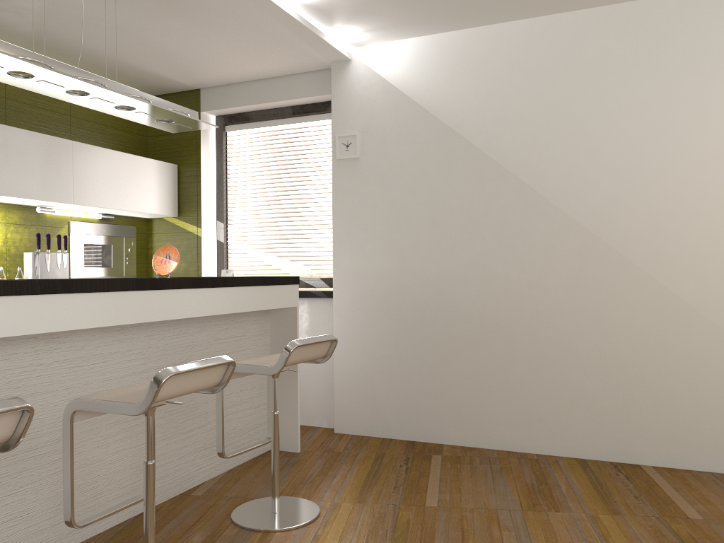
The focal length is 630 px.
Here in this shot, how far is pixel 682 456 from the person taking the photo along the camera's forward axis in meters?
3.62

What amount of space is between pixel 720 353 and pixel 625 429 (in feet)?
2.26

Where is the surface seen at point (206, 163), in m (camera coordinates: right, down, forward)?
(-1.29, -0.89, 5.20)

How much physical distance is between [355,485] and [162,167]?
119 inches

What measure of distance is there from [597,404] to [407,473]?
48.6 inches

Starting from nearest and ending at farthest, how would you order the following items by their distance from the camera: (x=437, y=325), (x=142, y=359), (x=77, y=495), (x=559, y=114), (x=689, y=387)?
1. (x=77, y=495)
2. (x=142, y=359)
3. (x=689, y=387)
4. (x=559, y=114)
5. (x=437, y=325)

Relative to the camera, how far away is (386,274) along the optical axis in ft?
14.3

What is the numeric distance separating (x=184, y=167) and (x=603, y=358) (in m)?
3.53

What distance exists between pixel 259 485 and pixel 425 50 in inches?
116

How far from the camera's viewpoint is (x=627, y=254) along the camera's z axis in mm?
3739

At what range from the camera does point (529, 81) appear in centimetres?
397

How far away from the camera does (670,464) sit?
365 cm

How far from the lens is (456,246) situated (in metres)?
4.16

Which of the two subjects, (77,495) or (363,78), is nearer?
(77,495)

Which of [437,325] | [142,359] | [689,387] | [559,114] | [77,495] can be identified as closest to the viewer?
[77,495]

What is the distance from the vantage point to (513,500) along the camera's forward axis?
3.14m

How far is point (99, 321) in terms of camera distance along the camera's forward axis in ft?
8.35

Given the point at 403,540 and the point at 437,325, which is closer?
the point at 403,540

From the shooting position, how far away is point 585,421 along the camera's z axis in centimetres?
384

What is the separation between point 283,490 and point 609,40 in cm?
322

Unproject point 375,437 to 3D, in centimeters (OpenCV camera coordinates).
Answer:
(9, 116, 439)

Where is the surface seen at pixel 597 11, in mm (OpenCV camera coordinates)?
(1431, -1576, 3804)

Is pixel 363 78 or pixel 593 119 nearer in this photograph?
pixel 593 119
